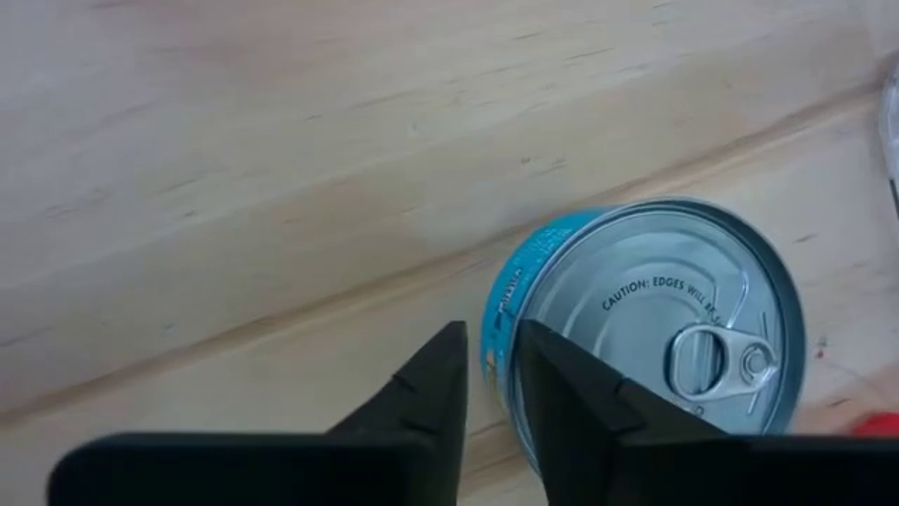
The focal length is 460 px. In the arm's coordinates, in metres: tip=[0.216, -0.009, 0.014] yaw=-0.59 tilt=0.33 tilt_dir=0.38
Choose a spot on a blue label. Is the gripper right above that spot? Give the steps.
Blue label: at (531, 273)
Where the gripper would land: (481, 324)
Offset right in the image ≈ 0.010 m
Offset up in the image ≈ 0.015 m
Image right, in the arm's axes = (cos(yaw), sin(yaw)) = (cos(-0.59), sin(-0.59)) = (0.831, -0.556)
Image up, in the arm's axes = (-sin(yaw), cos(yaw)) = (0.556, 0.831)
Move = offset right · image right + offset up · image up = 0.010 · (0.831, -0.556) + 0.015 · (0.556, 0.831) = (0.017, 0.007) m
New position = tip + move = (0.216, -0.009) + (0.017, 0.007) = (0.233, -0.002) m
Length of the move = √(0.017² + 0.007²) = 0.018 m
Lined up (within 0.02 m)? 0.018 < 0.02, so yes
